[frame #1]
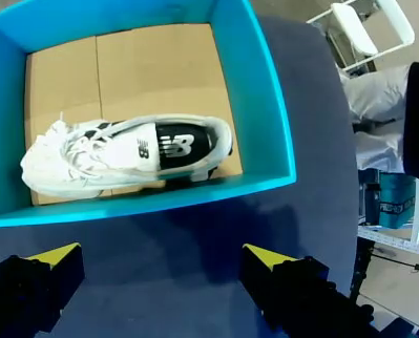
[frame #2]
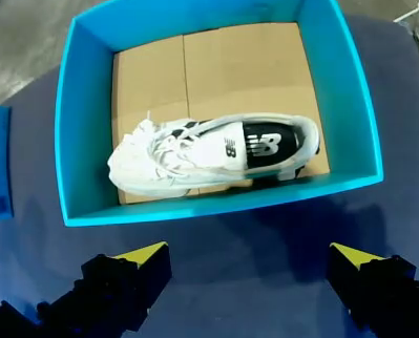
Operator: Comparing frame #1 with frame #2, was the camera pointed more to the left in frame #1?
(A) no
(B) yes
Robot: (A) no
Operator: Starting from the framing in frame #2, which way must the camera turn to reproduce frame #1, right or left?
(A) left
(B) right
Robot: (B) right
